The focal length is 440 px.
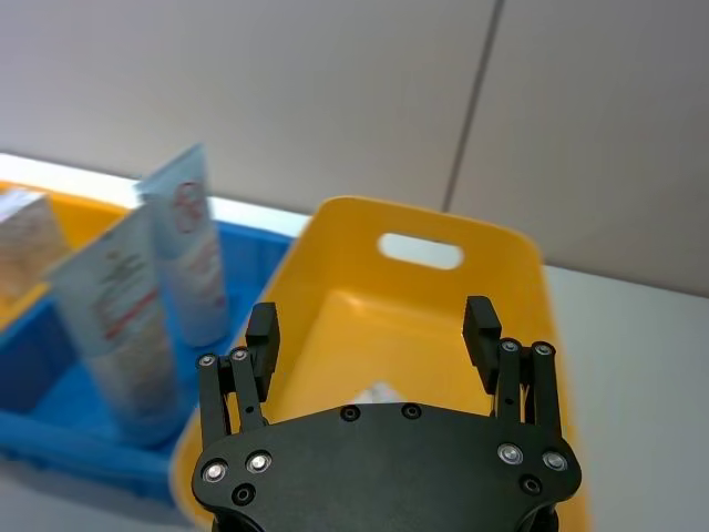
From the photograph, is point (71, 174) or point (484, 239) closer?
point (484, 239)

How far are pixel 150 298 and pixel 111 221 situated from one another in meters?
0.204

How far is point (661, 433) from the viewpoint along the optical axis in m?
0.405

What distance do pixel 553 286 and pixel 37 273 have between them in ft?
1.779

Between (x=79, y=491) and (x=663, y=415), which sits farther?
(x=663, y=415)

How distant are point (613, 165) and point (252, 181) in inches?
16.33

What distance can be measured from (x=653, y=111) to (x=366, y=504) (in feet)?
1.551

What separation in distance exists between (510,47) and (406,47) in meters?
0.096

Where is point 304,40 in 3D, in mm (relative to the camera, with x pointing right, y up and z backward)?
(-51, 220, -426)

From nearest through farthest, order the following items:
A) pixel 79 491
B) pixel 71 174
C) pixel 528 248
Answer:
1. pixel 79 491
2. pixel 528 248
3. pixel 71 174

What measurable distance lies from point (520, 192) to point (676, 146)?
0.153m

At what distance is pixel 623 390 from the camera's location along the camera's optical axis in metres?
0.434

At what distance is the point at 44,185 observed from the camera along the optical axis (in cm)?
55.8

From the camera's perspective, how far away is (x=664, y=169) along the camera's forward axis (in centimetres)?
44.9

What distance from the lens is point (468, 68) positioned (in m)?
0.414

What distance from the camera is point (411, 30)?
39.8cm

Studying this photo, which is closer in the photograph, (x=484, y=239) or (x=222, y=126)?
(x=484, y=239)

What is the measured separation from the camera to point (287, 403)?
369mm

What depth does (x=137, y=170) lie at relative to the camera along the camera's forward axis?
58.4 cm

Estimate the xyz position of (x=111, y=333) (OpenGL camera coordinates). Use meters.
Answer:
(-0.142, -0.040, -0.251)

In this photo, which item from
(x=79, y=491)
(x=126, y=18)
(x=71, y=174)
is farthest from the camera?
(x=71, y=174)

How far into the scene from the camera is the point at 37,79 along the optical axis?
53.4 cm

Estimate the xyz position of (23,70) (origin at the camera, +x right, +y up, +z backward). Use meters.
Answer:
(-0.409, 0.239, -0.531)
